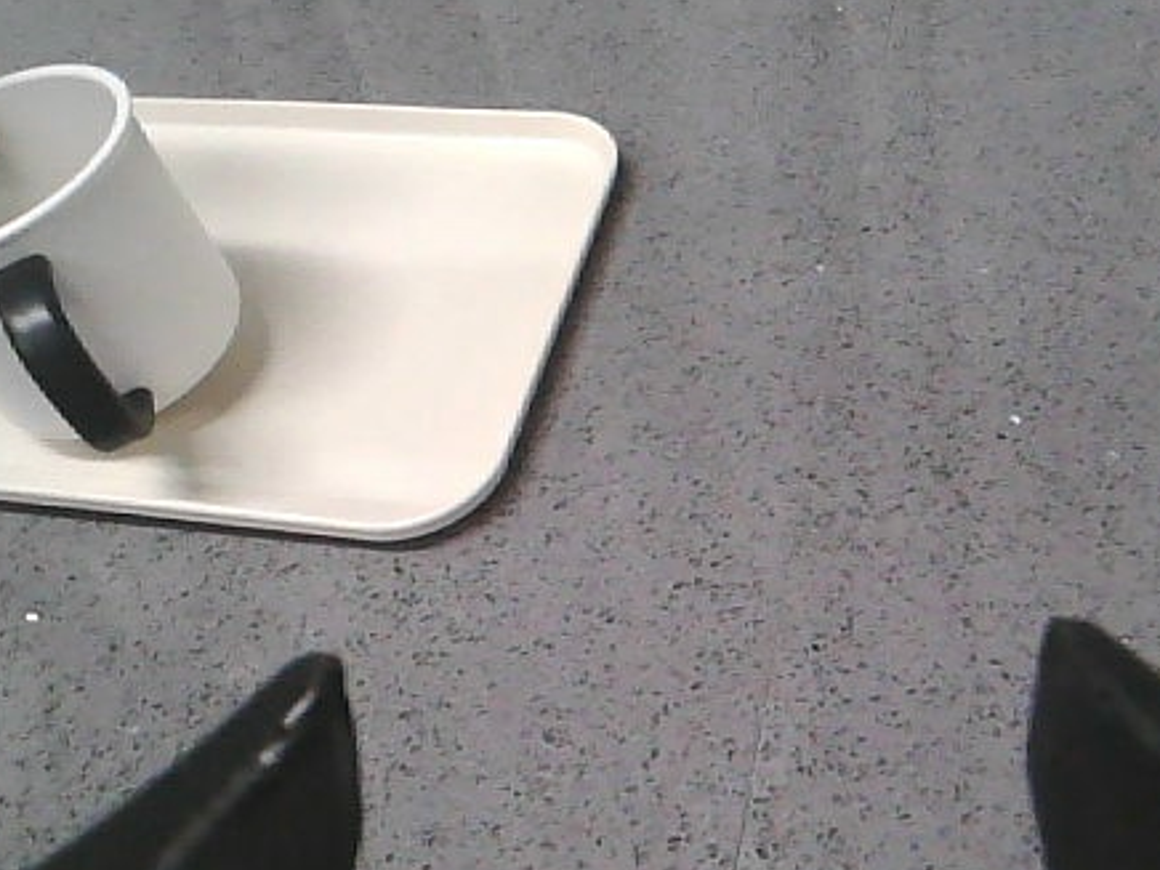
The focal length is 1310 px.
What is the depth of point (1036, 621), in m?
0.363
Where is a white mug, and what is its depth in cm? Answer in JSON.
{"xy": [65, 275], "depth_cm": 38.1}
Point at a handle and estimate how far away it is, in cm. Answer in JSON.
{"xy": [107, 416], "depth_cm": 37.4}
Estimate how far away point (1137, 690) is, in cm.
9.9
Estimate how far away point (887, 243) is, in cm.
48.3
